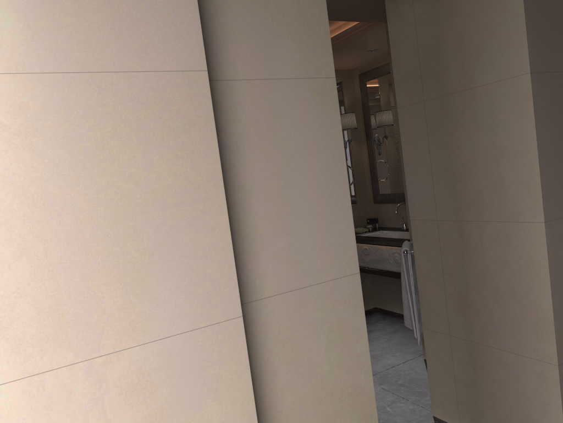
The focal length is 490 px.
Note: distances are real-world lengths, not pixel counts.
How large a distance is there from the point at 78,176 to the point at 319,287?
0.79 m

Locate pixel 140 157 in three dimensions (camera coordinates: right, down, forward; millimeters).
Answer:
(-331, -127, 1144)

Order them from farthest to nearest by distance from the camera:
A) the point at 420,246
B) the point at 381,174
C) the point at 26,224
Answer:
the point at 381,174
the point at 420,246
the point at 26,224

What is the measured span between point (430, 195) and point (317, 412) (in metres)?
1.48

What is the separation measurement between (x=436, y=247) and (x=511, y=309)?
1.64 ft

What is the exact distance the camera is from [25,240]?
103cm

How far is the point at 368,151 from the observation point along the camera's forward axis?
195 inches

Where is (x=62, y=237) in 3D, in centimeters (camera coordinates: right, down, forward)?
(-48, 6, 106)

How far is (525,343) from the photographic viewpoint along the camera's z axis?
7.40 ft

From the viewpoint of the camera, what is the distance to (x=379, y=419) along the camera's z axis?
2.90m

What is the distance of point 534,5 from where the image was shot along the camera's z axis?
2051 millimetres

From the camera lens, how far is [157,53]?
45.9 inches

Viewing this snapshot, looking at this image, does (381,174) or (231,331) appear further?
(381,174)

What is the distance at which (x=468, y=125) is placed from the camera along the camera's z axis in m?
2.34

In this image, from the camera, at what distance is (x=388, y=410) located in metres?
3.00

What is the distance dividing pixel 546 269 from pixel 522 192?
1.13 feet

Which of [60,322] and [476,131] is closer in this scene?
[60,322]

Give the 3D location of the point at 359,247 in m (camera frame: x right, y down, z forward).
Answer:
(0.73, 0.33, 4.53)

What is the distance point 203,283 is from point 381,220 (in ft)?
13.0

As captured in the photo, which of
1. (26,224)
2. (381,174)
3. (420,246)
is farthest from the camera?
(381,174)

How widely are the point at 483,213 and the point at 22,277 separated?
2.01 m

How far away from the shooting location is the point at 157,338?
1.16m
